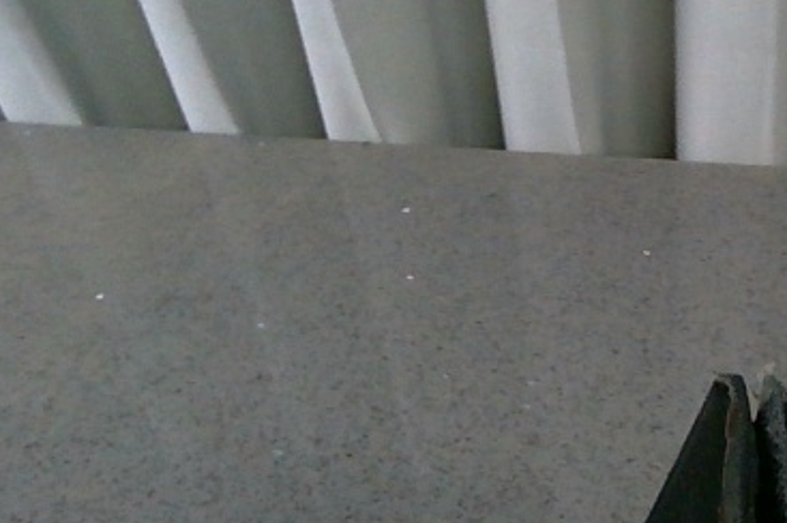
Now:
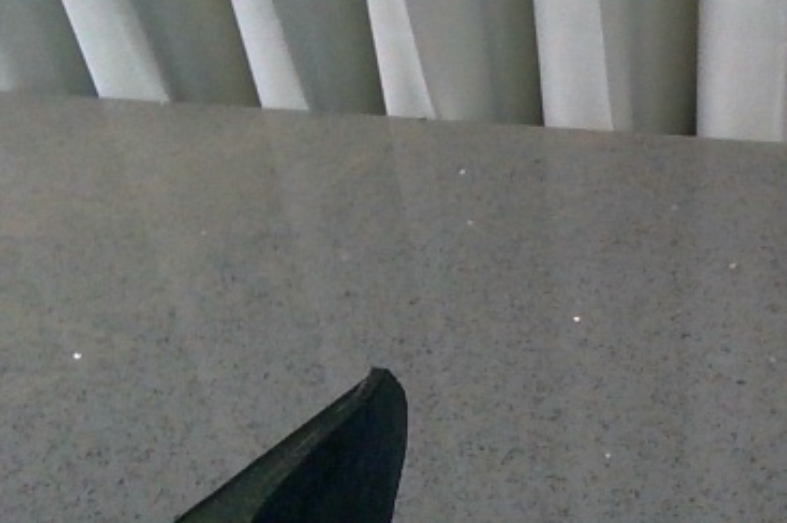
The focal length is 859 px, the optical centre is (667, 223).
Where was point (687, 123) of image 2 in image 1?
[665, 140]
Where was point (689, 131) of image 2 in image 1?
[667, 152]
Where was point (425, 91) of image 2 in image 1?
[366, 111]
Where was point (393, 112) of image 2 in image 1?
[333, 135]
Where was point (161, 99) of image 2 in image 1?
[73, 122]
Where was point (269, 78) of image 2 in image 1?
[191, 97]
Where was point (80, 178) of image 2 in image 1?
out of view
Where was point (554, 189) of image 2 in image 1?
[510, 231]
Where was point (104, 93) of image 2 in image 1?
[10, 115]
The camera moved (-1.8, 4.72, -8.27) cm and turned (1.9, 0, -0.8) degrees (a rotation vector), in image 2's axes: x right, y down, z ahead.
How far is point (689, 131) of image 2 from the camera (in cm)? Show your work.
Match in image 1: (667, 152)
Lens distortion: small
Corrected for the turn = (667, 152) rotated by (-1.9, 0, 0.8) degrees = (668, 181)
Parallax in y = 181 - 131 = 50 px
Pixels from centre = 181 - 223 = -42 px
Depth = (focal length * move down - pixels from centre * move ahead) / parallax = (859 * 4.72 - (-42) * (-8.27)) / 50 = (4054.48 - 347.34) / 50 = 3707.14 / 50 = 74.1 cm
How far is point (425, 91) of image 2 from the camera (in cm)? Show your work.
Match in image 1: (366, 111)
Lens distortion: small
Corrected for the turn = (366, 111) rotated by (-1.9, 0, 0.8) degrees = (369, 136)
Parallax in x = 369 - 425 = -56 px
Pixels from centre = 369 - 667 = -298 px
Depth = (focal length * move right - pixels from centre * move ahead) / parallax = (859 * (-1.8) - (-298) * (-8.27)) / (-56) = (-1546.2 - 2464.46) / (-56) = -4010.66 / (-56) = 71.6 cm
